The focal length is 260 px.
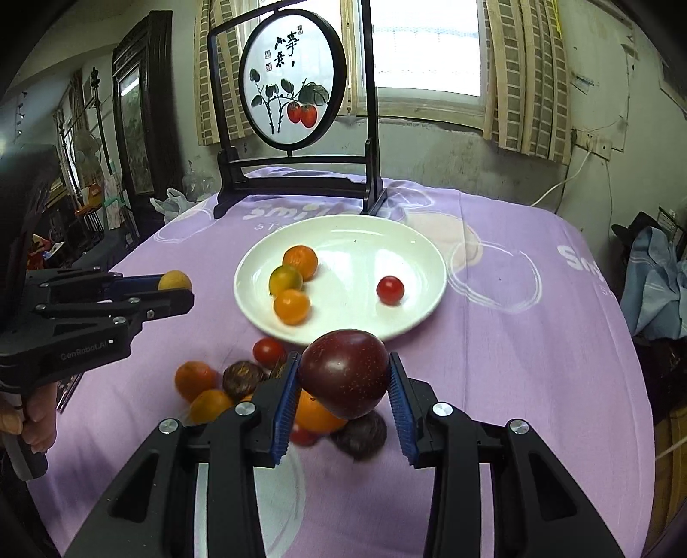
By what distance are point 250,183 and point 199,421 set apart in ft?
1.701

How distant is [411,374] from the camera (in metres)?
0.233

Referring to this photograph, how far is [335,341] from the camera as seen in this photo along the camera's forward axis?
108 millimetres

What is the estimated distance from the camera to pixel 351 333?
0.369 feet

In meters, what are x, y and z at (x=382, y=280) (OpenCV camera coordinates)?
(0.041, -0.013, 0.288)

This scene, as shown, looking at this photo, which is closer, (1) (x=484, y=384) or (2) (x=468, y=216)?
(1) (x=484, y=384)

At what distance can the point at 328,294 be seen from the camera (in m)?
0.315

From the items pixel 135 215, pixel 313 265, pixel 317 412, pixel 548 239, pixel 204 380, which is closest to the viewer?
pixel 317 412

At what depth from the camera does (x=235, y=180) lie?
55.1cm

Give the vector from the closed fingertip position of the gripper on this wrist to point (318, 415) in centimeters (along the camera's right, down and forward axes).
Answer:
(-1.9, 4.5, 3.3)

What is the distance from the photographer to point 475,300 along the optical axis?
287 mm

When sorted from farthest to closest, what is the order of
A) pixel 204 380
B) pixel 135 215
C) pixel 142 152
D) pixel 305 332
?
pixel 135 215, pixel 142 152, pixel 305 332, pixel 204 380

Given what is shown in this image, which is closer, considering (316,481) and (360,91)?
(316,481)

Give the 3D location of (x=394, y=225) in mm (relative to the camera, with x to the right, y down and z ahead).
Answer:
(75, -99, 382)

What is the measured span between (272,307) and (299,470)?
18.2cm

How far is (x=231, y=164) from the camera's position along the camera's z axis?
20.21 inches

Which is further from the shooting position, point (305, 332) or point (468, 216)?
point (468, 216)

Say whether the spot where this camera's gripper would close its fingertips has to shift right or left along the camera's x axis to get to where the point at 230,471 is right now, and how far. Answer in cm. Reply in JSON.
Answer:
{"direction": "left", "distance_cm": 2.8}

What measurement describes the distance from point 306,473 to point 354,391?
128mm

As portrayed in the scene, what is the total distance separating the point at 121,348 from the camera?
0.086 m

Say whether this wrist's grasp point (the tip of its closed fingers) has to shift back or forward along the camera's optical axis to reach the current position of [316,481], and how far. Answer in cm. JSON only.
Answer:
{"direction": "forward", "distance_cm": 3.4}

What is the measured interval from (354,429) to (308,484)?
0.193 feet

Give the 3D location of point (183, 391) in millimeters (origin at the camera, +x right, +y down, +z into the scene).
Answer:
(-151, 92, 201)

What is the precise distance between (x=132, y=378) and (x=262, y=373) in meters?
0.183

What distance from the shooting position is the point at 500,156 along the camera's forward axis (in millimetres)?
798

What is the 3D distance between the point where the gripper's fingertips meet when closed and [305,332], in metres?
0.145

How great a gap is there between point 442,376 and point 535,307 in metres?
0.163
